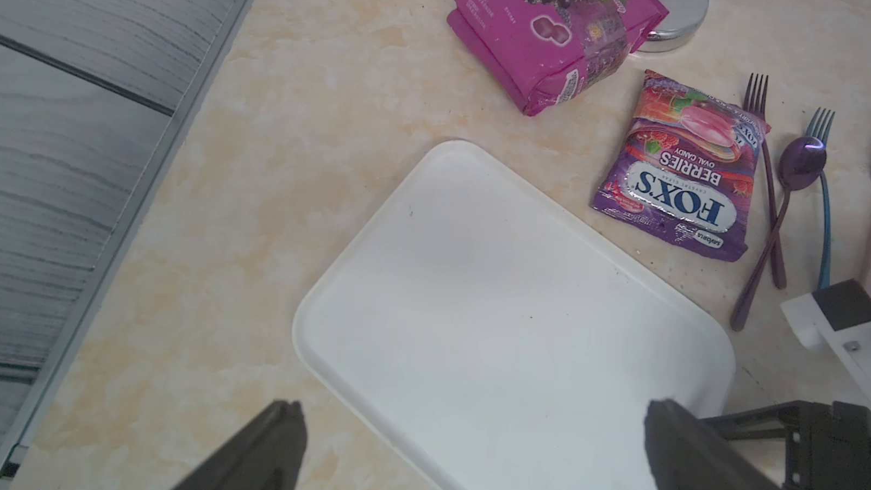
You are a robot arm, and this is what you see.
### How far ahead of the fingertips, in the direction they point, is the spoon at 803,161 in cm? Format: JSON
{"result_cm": 26.0}

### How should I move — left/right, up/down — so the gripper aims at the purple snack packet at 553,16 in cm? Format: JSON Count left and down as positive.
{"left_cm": -8.4, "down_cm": -7.6}

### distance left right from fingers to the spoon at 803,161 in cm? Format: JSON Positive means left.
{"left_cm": -32.7}

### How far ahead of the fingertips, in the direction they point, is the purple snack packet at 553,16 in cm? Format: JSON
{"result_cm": 29.0}

